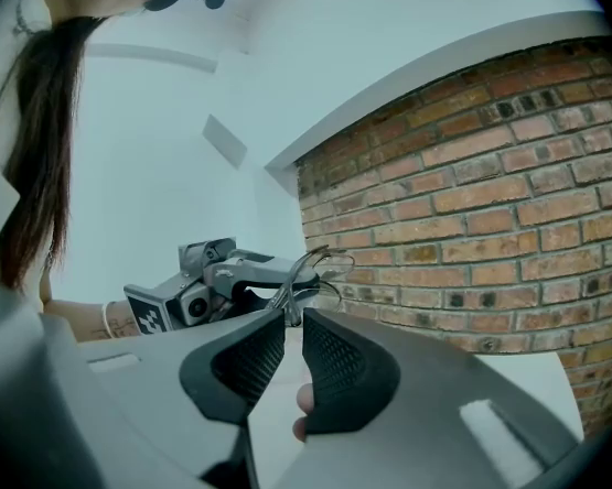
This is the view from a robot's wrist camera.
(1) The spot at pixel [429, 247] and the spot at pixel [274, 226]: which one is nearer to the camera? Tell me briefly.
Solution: The spot at pixel [429, 247], I think.
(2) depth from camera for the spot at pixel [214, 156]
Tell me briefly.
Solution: About 568 millimeters.
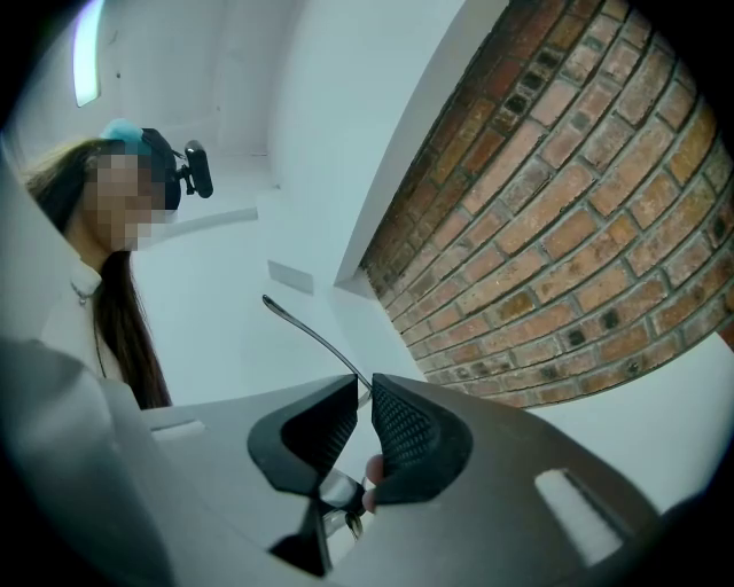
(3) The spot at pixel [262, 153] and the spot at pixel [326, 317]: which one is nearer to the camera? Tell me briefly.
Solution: The spot at pixel [326, 317], I think.
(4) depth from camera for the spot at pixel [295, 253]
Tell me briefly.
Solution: About 759 millimeters.
